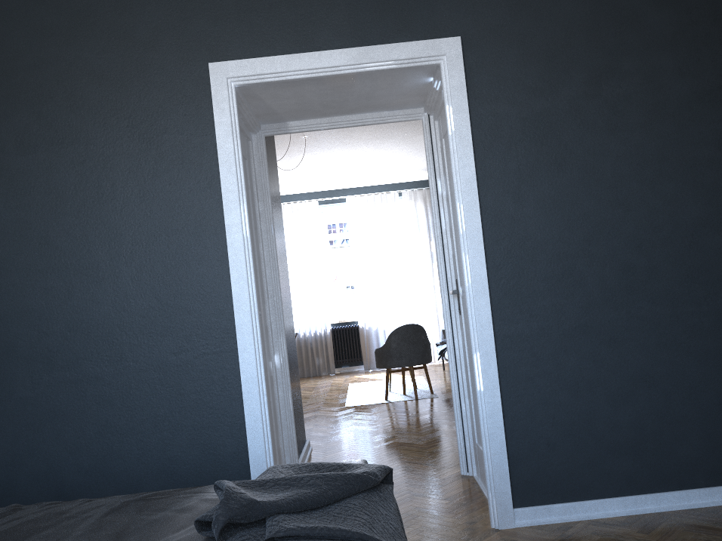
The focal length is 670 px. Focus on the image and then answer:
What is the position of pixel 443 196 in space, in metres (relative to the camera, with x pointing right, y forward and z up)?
(0.49, 3.98, 0.44)

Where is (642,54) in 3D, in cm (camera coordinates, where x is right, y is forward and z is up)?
(132, 315, 101)

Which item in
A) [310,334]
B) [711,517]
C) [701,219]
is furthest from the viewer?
[310,334]

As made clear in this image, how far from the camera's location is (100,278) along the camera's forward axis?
123 inches

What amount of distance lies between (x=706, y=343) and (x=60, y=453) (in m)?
3.03

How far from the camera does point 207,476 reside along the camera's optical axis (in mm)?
3068

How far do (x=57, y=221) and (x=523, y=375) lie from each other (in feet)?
7.48

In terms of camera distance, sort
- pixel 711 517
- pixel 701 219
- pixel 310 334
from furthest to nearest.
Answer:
pixel 310 334 → pixel 701 219 → pixel 711 517

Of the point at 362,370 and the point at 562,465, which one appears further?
the point at 362,370

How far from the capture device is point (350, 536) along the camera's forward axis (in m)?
1.42

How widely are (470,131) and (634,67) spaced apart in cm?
83

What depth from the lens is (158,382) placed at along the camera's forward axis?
10.1ft

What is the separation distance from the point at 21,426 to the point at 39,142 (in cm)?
132

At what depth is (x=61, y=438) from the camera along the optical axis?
3.08 meters

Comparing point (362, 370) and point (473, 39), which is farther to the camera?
point (362, 370)

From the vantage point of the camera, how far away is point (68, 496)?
3067 millimetres

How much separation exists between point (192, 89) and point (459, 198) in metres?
1.34

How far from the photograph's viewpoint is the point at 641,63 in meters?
3.15

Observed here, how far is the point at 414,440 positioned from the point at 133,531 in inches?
147

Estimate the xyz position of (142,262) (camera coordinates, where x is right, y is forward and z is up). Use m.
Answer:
(-1.01, 3.12, 0.03)

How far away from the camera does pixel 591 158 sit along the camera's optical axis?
3.13 m

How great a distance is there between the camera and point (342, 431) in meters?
5.78
